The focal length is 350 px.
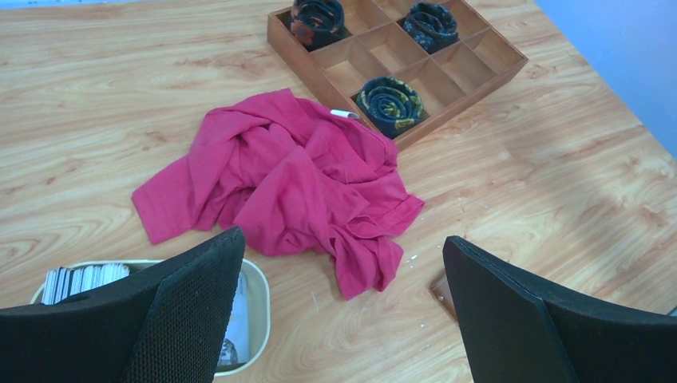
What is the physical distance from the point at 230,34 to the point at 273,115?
0.18 metres

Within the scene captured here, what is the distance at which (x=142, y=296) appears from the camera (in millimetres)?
79

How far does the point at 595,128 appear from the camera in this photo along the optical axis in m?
0.61

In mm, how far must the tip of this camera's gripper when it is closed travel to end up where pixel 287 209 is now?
202

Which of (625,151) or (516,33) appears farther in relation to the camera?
(516,33)

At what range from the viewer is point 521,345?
3.27 inches

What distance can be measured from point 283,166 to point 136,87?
24.5 centimetres

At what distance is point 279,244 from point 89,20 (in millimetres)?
417

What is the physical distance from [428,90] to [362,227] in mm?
283

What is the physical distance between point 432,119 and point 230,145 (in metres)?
0.26

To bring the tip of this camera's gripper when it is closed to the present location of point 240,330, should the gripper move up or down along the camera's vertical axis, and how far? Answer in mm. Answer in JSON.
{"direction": "down", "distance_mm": 108}

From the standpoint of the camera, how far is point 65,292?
0.884 ft

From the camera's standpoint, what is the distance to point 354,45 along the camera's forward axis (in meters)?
0.51

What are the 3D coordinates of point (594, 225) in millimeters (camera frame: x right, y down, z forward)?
(374, 46, 511)

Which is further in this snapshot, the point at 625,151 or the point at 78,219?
the point at 625,151

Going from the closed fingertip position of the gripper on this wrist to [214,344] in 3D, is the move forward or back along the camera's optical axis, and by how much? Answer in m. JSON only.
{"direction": "back", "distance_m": 0.032}

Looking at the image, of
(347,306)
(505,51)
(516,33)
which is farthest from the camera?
(516,33)

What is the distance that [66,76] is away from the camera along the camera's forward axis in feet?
1.37

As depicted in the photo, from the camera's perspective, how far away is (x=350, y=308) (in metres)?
0.38

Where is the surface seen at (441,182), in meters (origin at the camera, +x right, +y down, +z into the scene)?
(0.135, -0.018, 0.480)

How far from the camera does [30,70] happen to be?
41.0cm

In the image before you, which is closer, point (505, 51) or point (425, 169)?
point (425, 169)

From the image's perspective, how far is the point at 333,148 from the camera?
0.42 m

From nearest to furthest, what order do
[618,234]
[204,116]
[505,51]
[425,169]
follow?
[204,116] → [425,169] → [618,234] → [505,51]

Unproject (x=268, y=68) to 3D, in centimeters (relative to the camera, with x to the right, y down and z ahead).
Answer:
(-11.0, -18.4, 49.8)

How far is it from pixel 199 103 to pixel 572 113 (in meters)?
0.63

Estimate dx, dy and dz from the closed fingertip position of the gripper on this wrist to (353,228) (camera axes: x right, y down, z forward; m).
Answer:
(0.010, 0.018, 0.228)
